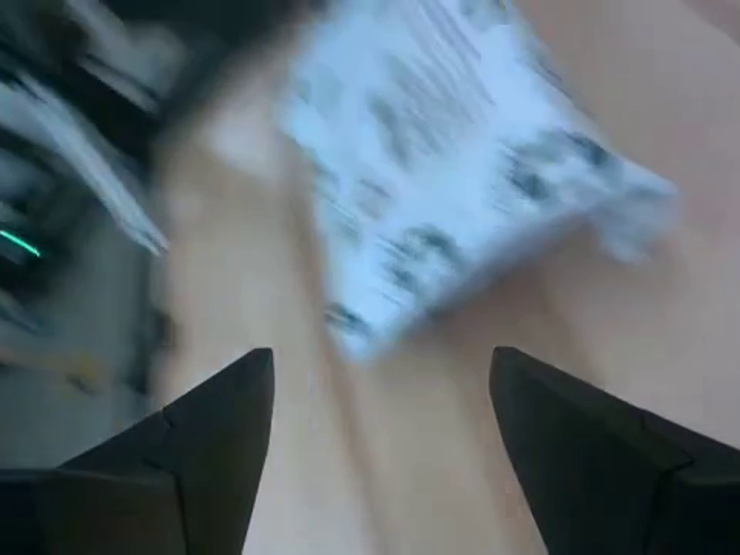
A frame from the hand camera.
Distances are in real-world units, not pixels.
### Measure the straight-line distance from the spot at pixel 739,281 to the spot at pixel 207,190.
30.0 centimetres

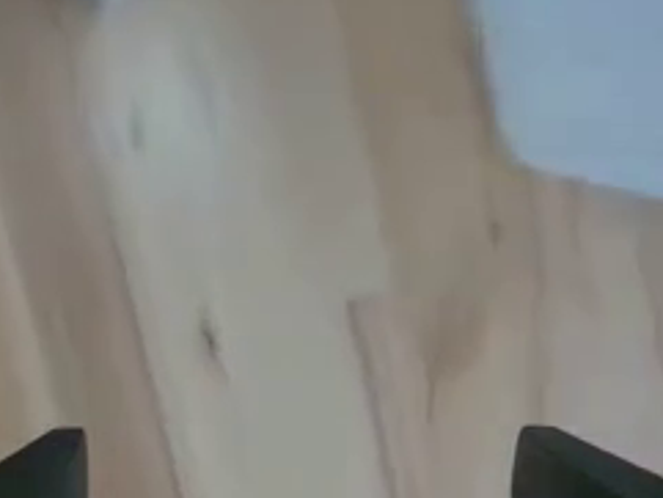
### Measure the straight-line distance from the spot at pixel 606,226 to the spot at pixel 133,449.
20.8 centimetres

